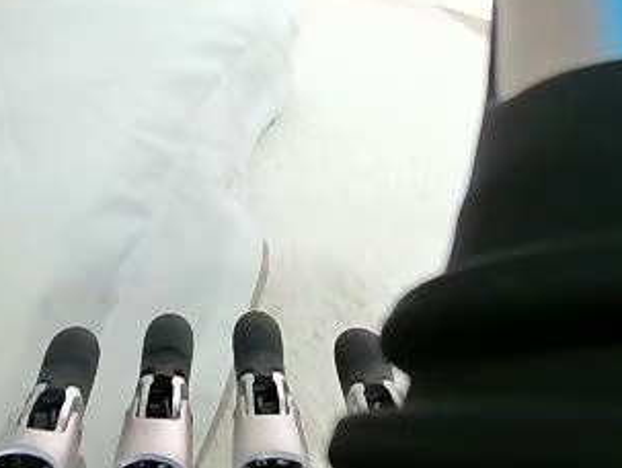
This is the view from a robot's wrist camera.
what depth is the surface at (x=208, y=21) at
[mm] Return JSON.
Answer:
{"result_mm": 412}
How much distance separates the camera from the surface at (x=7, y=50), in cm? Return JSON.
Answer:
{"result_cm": 28.5}
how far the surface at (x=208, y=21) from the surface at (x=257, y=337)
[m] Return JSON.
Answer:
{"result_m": 0.340}
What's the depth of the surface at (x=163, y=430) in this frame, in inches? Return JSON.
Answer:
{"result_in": 3.8}
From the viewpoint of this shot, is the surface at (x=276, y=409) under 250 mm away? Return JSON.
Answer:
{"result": true}
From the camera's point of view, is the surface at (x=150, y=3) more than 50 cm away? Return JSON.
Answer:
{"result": false}
